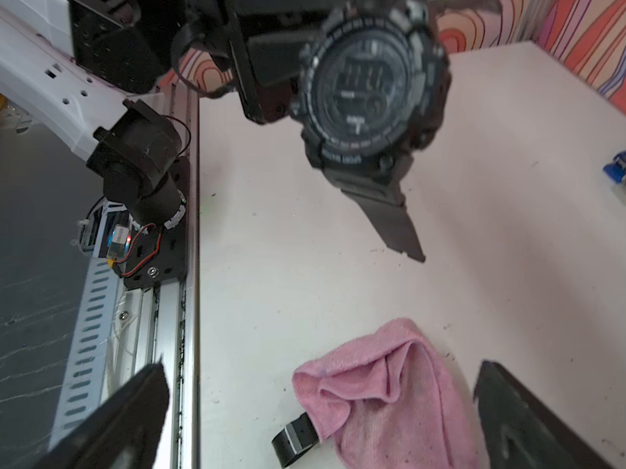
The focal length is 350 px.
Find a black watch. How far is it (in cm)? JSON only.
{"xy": [367, 105], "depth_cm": 11.4}
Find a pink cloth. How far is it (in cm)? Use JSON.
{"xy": [378, 396], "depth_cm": 28.5}
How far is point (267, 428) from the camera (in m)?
0.320
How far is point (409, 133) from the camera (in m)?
0.103
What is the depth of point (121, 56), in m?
0.252
